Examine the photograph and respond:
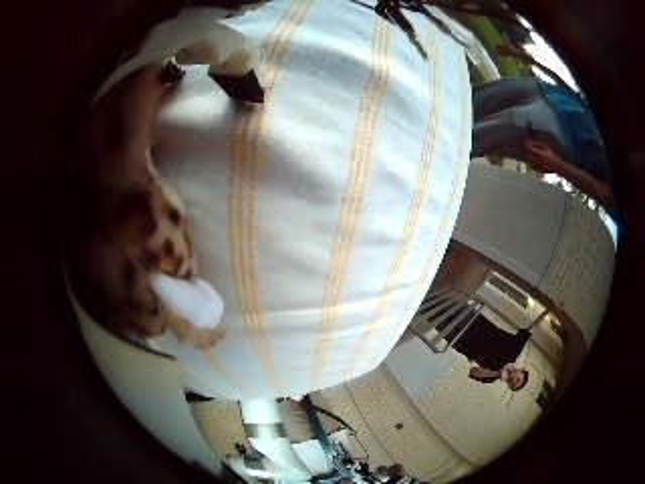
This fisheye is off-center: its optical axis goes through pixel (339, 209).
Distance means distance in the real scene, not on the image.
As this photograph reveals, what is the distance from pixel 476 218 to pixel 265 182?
1.675m

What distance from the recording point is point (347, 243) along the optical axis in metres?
0.105

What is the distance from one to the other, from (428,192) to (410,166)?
0.036 meters

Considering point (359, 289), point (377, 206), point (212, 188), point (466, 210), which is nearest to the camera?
point (212, 188)

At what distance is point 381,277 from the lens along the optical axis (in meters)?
0.134

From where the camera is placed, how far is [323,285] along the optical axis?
10.9cm

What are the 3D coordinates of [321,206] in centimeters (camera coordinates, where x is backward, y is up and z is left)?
(-8.9, 0.9, 0.9)

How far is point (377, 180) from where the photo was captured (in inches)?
3.87

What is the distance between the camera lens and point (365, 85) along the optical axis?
0.072 m

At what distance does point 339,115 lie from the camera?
0.245 feet

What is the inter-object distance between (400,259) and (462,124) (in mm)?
168

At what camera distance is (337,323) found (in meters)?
0.133

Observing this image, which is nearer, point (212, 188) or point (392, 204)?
point (212, 188)

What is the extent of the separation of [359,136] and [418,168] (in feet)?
0.194

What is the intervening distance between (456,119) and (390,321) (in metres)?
0.258

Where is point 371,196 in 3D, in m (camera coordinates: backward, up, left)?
(-0.101, 0.017, -0.023)

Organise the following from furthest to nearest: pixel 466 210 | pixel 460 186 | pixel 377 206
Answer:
1. pixel 466 210
2. pixel 460 186
3. pixel 377 206

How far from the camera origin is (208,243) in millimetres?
68

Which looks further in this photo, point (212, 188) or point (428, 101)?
point (428, 101)

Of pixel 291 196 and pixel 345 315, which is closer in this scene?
pixel 291 196

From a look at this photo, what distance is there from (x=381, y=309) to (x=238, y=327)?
0.479 feet

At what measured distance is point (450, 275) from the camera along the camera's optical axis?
202.6 centimetres

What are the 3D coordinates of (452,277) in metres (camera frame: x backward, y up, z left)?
(-2.106, -0.933, -1.965)
